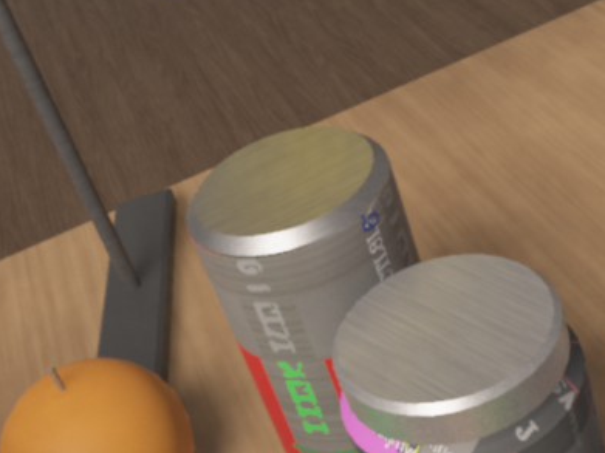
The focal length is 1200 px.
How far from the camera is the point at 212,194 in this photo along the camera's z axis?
0.377 metres

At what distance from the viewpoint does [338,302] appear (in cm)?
36.0

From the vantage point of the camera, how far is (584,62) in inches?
24.37

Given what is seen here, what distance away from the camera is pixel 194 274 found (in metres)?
0.568

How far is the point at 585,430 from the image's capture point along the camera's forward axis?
1.062 feet

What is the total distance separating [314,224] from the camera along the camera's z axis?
348 mm

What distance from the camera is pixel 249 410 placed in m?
0.479

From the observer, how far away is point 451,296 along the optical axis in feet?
1.095

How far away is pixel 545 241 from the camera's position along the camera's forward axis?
508mm
